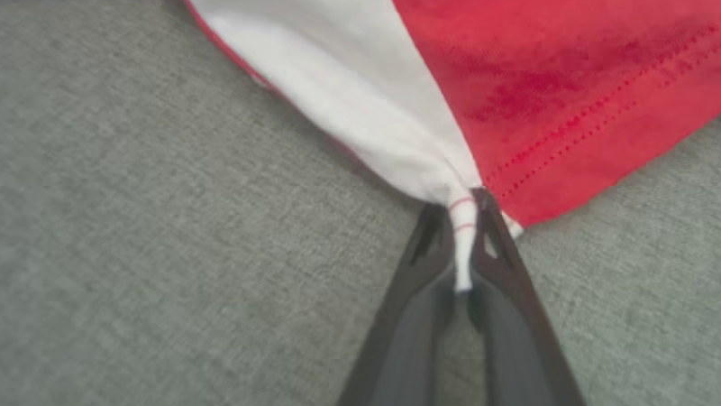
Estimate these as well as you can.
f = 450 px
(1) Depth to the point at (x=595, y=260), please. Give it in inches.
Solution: The depth is 3.7 in.
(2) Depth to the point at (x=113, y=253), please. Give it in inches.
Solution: The depth is 4.1 in.
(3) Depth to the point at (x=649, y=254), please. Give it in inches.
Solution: The depth is 3.7 in.
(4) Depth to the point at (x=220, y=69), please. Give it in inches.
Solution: The depth is 4.9 in.
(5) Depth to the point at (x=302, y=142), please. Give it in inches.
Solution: The depth is 4.4 in.
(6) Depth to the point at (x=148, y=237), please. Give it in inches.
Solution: The depth is 4.2 in.
